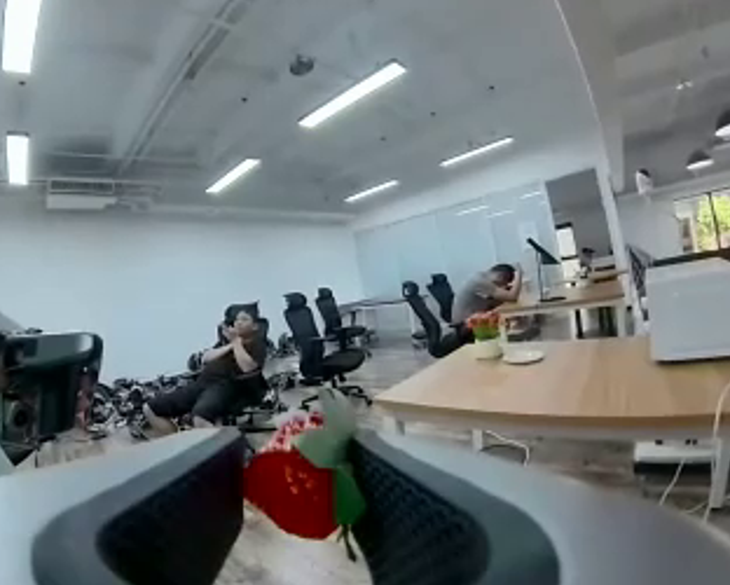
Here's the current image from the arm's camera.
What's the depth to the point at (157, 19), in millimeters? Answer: 2047 mm
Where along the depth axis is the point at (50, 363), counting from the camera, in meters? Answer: 0.247 m
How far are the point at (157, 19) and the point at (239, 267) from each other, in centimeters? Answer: 435.4 cm
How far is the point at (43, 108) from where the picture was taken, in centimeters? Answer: 241.8 cm
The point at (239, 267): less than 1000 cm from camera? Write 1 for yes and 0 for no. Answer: 1
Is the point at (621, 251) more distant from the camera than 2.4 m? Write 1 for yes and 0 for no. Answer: 1
